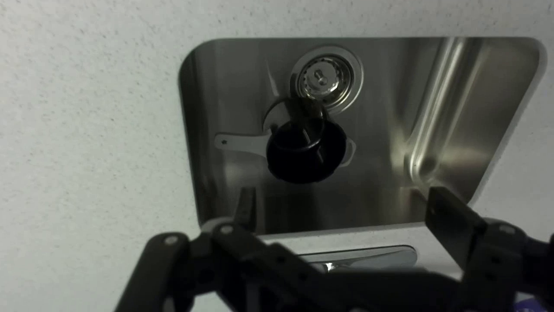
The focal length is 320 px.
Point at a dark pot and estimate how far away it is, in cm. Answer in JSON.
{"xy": [303, 162], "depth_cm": 50.6}
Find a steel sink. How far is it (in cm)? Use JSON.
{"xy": [430, 108], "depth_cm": 50.6}
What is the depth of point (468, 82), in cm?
45.3
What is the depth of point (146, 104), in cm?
30.2
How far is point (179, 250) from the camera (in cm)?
10.4
